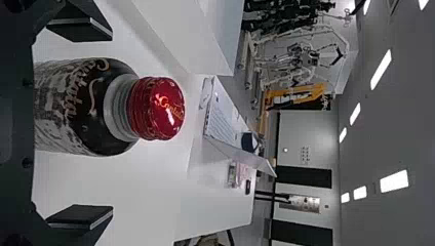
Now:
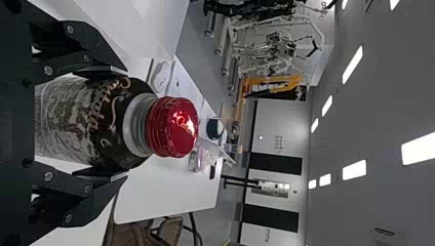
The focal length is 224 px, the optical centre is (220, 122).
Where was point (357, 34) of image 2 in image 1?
[383, 37]
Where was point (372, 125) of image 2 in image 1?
[411, 132]
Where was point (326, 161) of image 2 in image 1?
[360, 172]
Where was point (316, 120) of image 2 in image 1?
[344, 129]
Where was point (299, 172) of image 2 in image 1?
[329, 185]
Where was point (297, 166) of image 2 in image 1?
[326, 179]
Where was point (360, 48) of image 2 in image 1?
[388, 51]
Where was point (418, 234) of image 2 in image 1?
out of view
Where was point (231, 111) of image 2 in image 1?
[255, 124]
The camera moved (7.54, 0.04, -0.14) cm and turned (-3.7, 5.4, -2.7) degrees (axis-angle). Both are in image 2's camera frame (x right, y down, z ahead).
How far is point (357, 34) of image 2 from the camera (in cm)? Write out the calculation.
Same point in image 1: (383, 37)
Lens distortion: small
Corrected for the turn = (383, 37) rotated by (3.7, -5.4, 2.7) degrees = (360, 33)
Shift in x = 360 − 357 = 3 px, too small to triangulate
Depth ≈ 499.5 cm
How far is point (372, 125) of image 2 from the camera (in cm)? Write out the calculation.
Same point in image 1: (411, 132)
Lens distortion: small
Corrected for the turn = (411, 132) rotated by (3.7, -5.4, 2.7) degrees = (377, 125)
Shift in x = 377 − 372 = 5 px, too small to triangulate
Depth ≈ 375.4 cm
